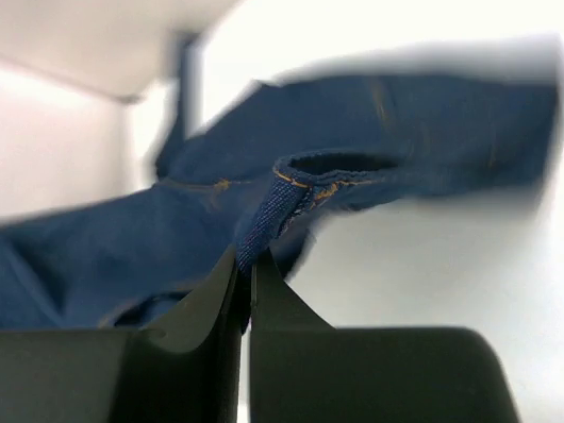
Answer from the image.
Which is further off, the spot at (299, 274) or the trousers seen at (272, 210)?
the spot at (299, 274)
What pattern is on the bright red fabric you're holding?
The fabric I'm holding is dark blue, not bright red.
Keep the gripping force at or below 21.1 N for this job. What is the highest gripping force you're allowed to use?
The highest gripping force allowed is 21.1 N.
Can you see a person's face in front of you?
No, there's no face in view.
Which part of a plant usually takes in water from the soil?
The roots.
Checking: how far is the spot at (433, 144) from my camera right now? No need to be exact. Spell it out.
three hundred forty millimetres
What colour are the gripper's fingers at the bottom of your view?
The gripper's fingers are black.
